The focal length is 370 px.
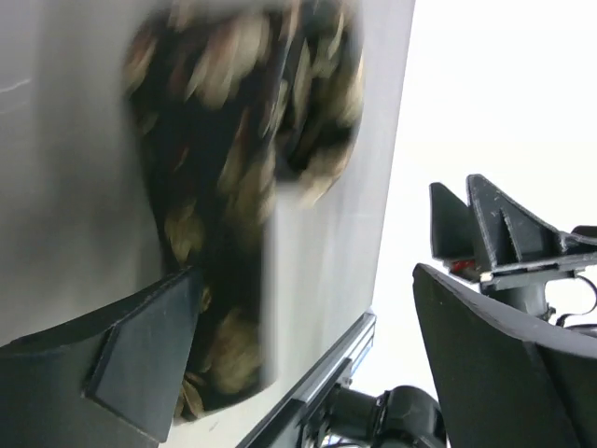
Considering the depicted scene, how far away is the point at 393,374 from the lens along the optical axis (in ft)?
2.548

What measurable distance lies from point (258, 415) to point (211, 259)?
0.236 meters

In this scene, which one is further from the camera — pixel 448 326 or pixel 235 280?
pixel 235 280

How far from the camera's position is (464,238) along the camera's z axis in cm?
39.4

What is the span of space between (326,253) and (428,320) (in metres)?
0.288

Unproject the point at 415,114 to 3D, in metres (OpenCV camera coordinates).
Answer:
(0.226, -0.222, 0.731)

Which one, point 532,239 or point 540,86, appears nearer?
point 532,239

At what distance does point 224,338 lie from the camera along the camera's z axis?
14.8cm

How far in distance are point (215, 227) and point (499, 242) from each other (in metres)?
0.257

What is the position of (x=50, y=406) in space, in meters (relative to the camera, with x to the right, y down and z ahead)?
(-0.045, 0.032, 0.064)

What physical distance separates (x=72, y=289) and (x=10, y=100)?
2.73 inches

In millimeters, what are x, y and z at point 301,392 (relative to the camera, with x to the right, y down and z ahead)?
(-2, 188, 407)

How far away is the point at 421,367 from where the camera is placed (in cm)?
75.7

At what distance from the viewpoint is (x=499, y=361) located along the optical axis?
81 millimetres

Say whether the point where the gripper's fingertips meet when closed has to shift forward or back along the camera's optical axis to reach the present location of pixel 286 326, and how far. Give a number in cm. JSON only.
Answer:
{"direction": "forward", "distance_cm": 19.4}

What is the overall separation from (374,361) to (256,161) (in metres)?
0.761

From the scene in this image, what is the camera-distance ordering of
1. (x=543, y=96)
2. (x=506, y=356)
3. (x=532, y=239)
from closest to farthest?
1. (x=506, y=356)
2. (x=532, y=239)
3. (x=543, y=96)

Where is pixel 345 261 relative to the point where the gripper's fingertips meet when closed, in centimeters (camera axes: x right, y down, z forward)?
(5.7, 3.2, 35.0)

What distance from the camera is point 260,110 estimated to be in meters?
0.123

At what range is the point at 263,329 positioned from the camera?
0.146 m

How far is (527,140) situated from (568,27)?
0.200m

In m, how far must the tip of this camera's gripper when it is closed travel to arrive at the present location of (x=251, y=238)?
0.029

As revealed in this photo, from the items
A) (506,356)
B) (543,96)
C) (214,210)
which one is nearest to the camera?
(506,356)

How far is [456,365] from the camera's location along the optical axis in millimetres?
104

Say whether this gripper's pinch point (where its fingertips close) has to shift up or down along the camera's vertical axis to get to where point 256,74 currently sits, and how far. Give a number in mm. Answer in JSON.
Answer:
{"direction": "up", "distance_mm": 70}

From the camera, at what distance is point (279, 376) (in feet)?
1.143
